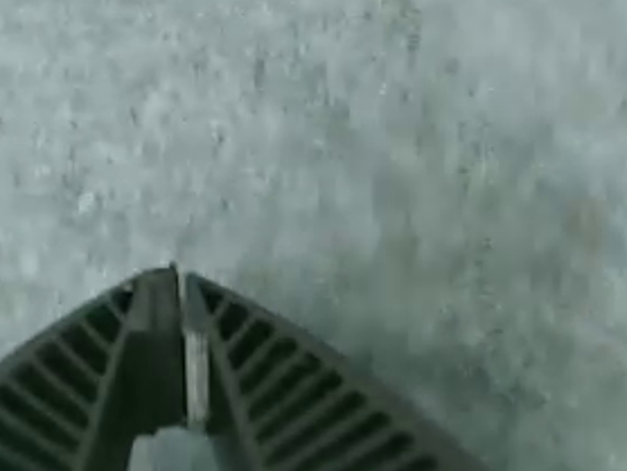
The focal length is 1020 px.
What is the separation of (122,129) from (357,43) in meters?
0.054

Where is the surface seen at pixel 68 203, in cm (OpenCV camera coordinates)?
(-4.7, -0.6, 19.1)

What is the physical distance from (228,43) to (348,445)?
12.6 cm

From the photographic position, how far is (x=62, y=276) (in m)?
0.186

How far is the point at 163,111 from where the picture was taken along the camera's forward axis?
0.202 metres

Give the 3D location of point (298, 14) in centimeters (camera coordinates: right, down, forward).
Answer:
(-0.3, -4.8, 21.7)

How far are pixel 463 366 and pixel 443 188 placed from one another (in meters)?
0.036

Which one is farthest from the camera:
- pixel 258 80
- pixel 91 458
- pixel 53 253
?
pixel 258 80

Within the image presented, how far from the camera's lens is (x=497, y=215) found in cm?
20.4

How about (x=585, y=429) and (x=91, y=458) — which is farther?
(x=585, y=429)

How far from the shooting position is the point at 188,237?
0.631ft

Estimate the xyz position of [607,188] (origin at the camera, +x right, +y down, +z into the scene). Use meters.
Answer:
(0.059, -0.010, 0.210)

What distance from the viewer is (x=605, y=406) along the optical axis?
0.191 m

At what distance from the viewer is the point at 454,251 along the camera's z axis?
19.9cm

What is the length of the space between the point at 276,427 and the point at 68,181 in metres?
0.101

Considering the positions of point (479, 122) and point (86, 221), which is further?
point (479, 122)

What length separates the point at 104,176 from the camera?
195 mm

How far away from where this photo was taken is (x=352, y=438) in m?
0.103

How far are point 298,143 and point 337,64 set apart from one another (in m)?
0.021

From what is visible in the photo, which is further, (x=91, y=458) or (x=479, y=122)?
(x=479, y=122)

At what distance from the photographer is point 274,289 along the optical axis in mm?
191

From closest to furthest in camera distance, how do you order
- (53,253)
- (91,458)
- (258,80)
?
(91,458)
(53,253)
(258,80)
